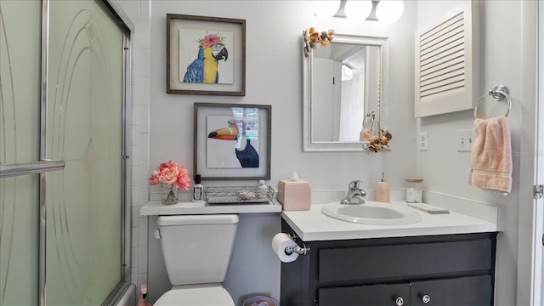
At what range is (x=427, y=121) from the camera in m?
1.77

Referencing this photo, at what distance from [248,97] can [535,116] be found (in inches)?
51.2

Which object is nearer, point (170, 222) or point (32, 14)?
point (32, 14)

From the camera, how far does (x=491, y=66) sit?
1.36m

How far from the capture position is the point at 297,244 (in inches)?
50.6

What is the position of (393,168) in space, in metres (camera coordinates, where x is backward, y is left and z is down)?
(-1.84, -0.77, 0.10)

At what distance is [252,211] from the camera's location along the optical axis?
4.91 ft

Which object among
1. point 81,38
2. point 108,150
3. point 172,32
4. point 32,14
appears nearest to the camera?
point 32,14

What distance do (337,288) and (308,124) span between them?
2.94ft

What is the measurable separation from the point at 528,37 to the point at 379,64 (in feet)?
2.40

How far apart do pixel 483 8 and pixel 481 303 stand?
1370 mm

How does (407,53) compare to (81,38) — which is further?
(407,53)

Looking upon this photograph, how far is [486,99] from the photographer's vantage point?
138cm

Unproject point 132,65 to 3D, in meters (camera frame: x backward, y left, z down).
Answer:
(-1.56, 0.74, -0.47)

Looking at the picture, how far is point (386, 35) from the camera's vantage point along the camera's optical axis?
1831 millimetres

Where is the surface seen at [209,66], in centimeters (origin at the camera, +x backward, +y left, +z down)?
(-163, 35, -48)

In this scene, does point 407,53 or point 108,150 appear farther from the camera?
point 407,53

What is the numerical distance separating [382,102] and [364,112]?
140mm

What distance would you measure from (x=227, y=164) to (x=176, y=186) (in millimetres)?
306

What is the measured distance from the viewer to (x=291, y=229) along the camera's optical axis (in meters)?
1.45

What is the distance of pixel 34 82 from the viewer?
2.57 ft

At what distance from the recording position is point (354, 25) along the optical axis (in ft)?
5.90

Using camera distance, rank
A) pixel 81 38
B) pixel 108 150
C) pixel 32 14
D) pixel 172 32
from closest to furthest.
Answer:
1. pixel 32 14
2. pixel 81 38
3. pixel 108 150
4. pixel 172 32
